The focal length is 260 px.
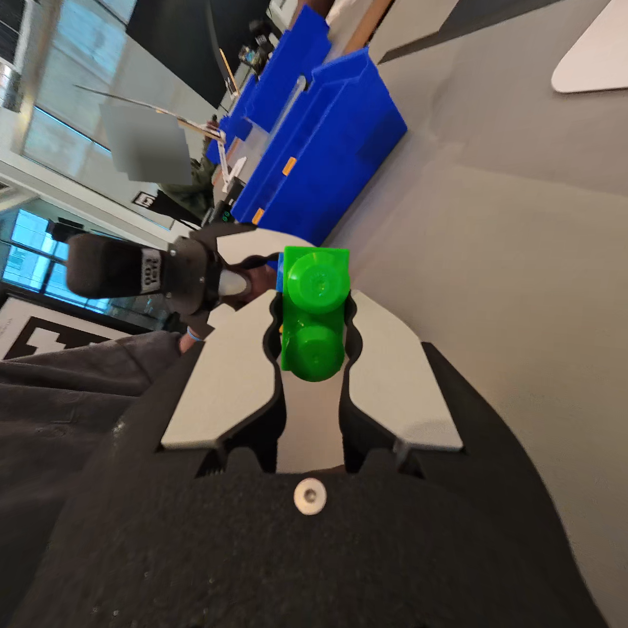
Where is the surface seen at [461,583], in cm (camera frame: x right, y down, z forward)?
(2.2, 4.1, 4.0)

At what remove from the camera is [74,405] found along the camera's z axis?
12.79 inches

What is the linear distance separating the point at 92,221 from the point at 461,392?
18.146 ft

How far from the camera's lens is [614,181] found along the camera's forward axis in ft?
0.531

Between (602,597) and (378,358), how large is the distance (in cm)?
14.9

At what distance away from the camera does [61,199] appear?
382.3 centimetres

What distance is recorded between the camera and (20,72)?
2.848 metres

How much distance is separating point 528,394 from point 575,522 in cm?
6.0

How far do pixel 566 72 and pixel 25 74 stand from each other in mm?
5129

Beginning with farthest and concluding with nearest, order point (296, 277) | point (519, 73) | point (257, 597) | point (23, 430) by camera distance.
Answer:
point (23, 430) → point (519, 73) → point (296, 277) → point (257, 597)

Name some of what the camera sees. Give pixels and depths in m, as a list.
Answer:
- green block (314, 312): 0.115 m

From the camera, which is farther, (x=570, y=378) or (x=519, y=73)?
(x=519, y=73)

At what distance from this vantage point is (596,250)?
0.156 metres

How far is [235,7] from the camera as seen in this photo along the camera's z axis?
2.658m

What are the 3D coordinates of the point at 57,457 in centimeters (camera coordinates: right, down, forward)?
(-27.3, 15.2, 28.0)

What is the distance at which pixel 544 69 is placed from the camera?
0.745 ft

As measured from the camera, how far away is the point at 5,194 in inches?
132.29

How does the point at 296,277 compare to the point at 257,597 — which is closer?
the point at 257,597
